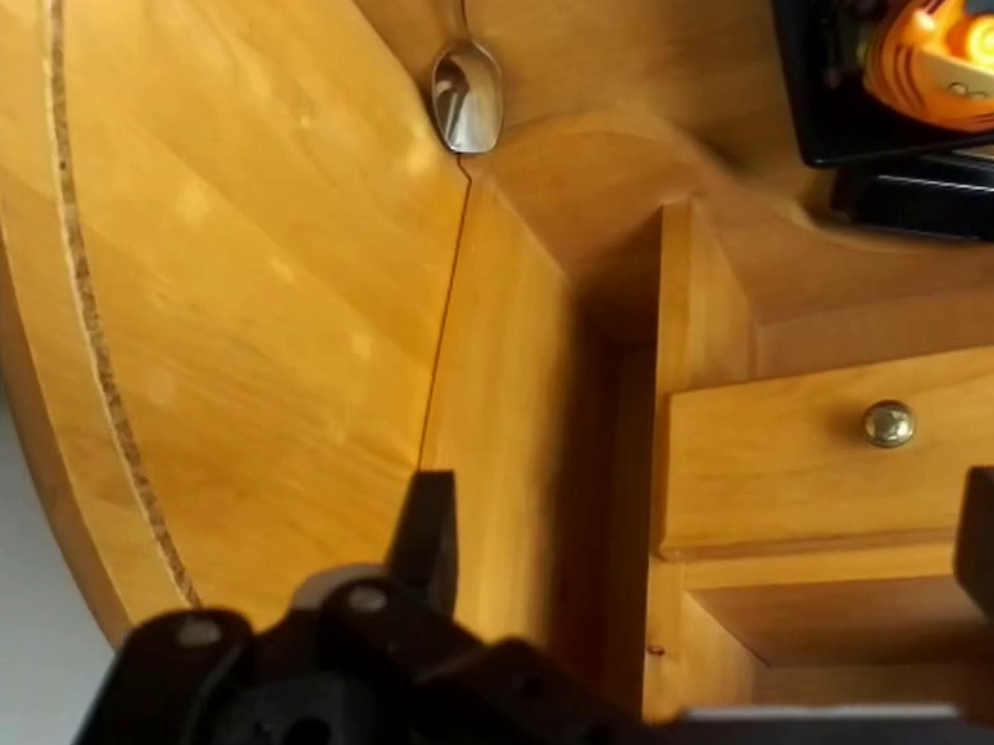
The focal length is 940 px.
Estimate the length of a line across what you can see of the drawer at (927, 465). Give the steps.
Real size: about 7.8 cm
Opposite edges: (917, 358), (935, 538)
Size in the image = sqrt((935 - 917)^2 + (538 - 358)^2) = 181 px
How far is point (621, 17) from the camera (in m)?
0.455
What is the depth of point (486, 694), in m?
0.090
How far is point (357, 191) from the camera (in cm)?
44.5
